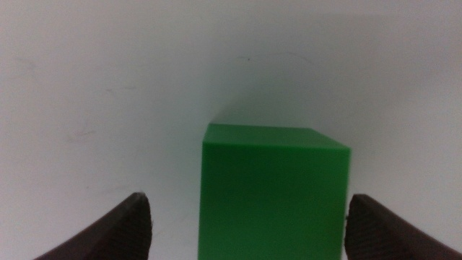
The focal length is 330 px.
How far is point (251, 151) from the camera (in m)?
0.11
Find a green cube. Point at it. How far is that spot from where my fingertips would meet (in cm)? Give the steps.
Where the fingertips would meet: pixel (249, 216), depth ≈ 11.9 cm
Green cube: pixel (274, 191), depth ≈ 11.3 cm
Ahead = object depth − fingertip depth = 11.3 − 11.9 = -0.6 cm
Right of the fingertips ≈ 0.8 cm
Down from the fingertips ≈ -1.0 cm
Distance = √(ahead² + right² + down²) = √((-0.6)² + 0.8² + (-1.0)²) = 1.4 cm
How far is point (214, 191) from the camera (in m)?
0.11
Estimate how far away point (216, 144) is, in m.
0.11
